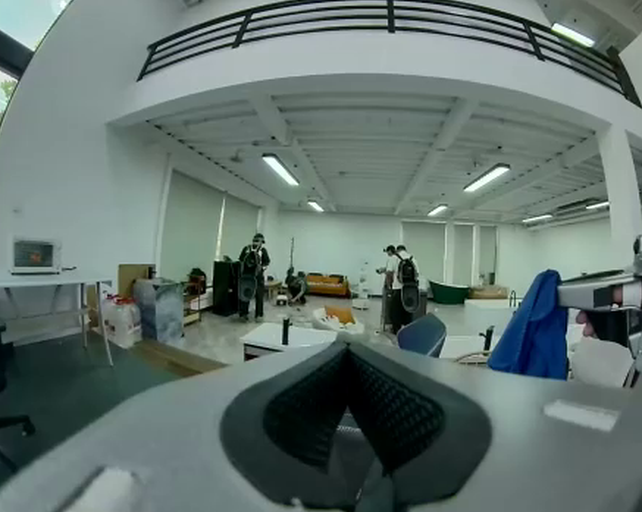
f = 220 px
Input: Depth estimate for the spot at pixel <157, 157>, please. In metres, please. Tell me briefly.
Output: Approximately 2.7 m.
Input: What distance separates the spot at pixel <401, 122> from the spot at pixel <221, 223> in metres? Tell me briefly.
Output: Straight line: 4.0 m.
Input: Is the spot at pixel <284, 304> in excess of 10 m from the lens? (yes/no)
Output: No.
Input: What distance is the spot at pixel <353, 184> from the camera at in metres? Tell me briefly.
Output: About 4.5 m.
